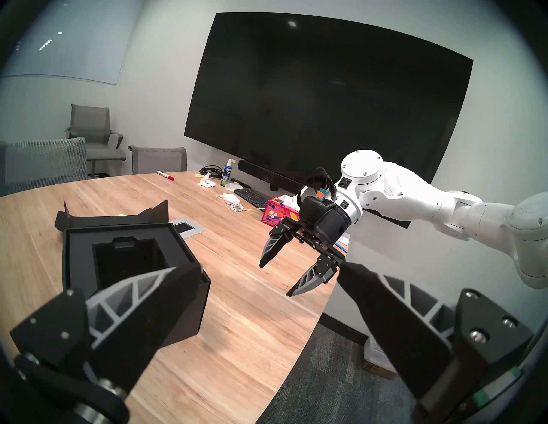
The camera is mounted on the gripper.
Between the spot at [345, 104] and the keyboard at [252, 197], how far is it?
756 mm

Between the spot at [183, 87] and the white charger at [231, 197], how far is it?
1199 mm

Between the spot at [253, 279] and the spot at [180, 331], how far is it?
292 mm

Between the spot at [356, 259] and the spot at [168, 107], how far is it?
1990 mm

